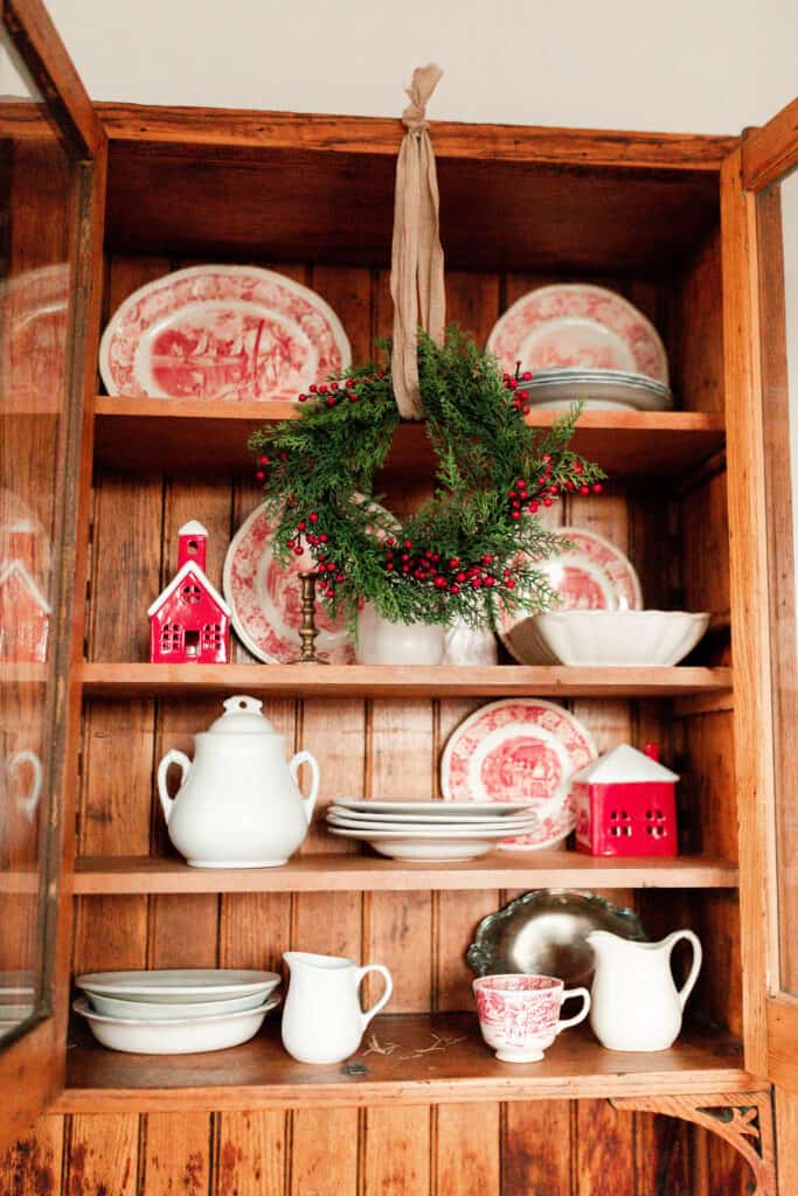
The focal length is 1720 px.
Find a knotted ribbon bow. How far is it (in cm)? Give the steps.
Pixel: (415, 248)
Opposite edges: (410, 417), (422, 68)
Size in the image = sqrt((422 - 410)^2 + (417 - 68)^2) = 349 px
Physical size ≈ 36.9 cm
Depth = focal length * physical size / size in the image = 1720 * 36.9 / 349 = 181.9 cm
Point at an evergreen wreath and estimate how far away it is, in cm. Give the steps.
Pixel: (464, 502)
Opposite edges: (258, 479), (598, 491)
Size in the image = sqrt((598 - 258)^2 + (491 - 479)^2) = 340 px
Physical size ≈ 35.7 cm
Depth = focal length * physical size / size in the image = 1720 * 35.7 / 340 = 180.6 cm
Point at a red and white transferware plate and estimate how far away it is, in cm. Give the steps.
Pixel: (221, 338)
Opposite edges: (102, 342), (344, 333)
Size in the image = sqrt((344 - 102)^2 + (342 - 333)^2) = 242 px
Physical size ≈ 28.5 cm
Depth = focal length * physical size / size in the image = 1720 * 28.5 / 242 = 202.6 cm
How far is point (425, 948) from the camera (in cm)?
200.1
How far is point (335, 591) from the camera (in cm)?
182.7
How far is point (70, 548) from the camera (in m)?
1.70
